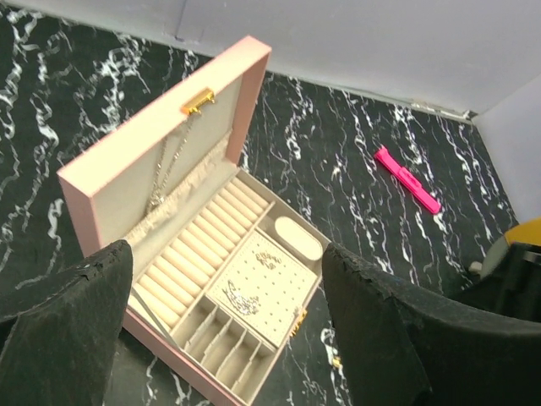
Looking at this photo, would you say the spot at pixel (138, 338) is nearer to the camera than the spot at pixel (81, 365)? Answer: No.
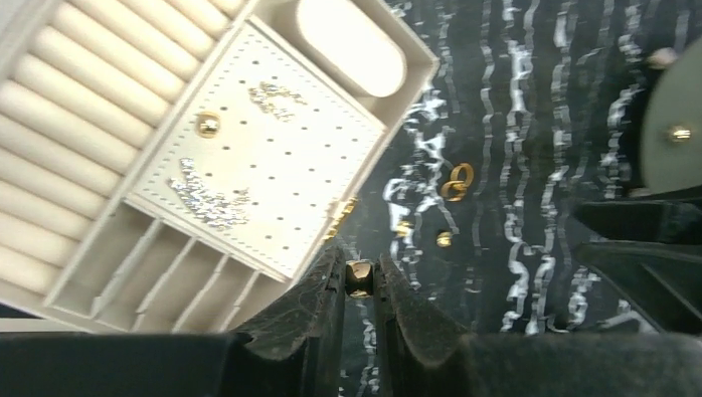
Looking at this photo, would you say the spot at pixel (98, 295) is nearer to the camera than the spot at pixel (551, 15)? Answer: Yes.
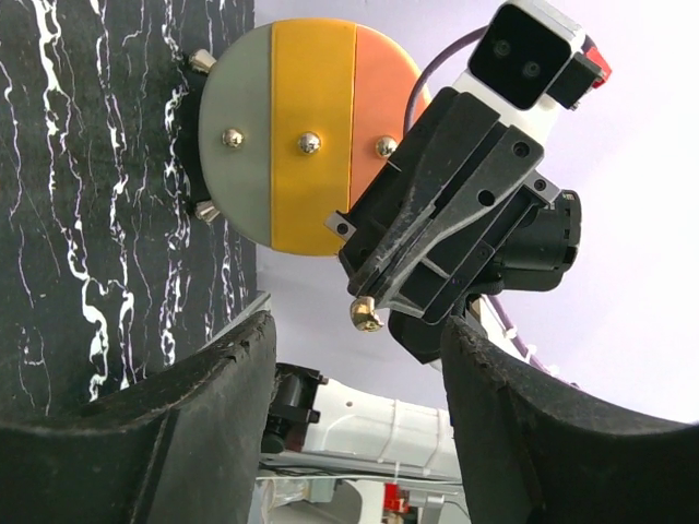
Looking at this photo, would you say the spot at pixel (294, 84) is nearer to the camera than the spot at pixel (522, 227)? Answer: No.
